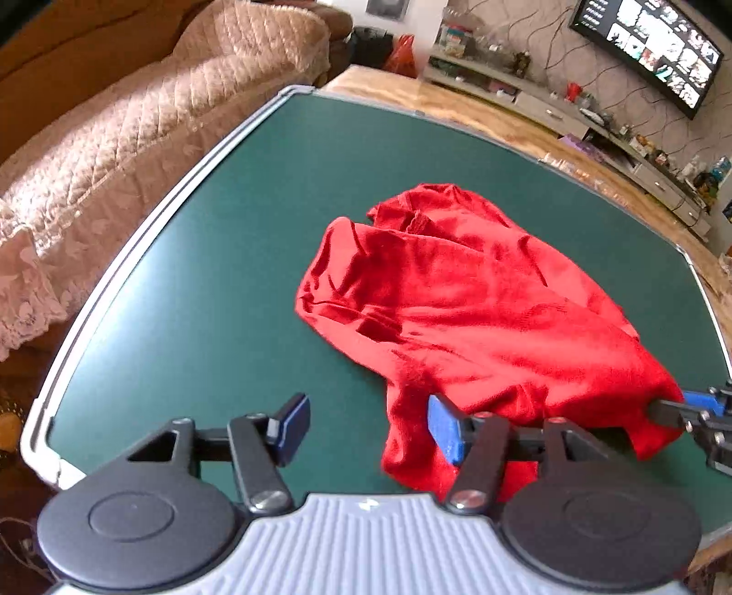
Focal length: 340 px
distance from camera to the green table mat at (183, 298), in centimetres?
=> 22.5 centimetres
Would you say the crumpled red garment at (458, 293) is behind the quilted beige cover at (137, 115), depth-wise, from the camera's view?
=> no
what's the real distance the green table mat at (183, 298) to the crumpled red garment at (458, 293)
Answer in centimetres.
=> 19.6 centimetres
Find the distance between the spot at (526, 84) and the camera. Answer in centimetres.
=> 150.9 centimetres
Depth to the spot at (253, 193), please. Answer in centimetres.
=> 30.0 centimetres
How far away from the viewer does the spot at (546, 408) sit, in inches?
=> 6.8 inches
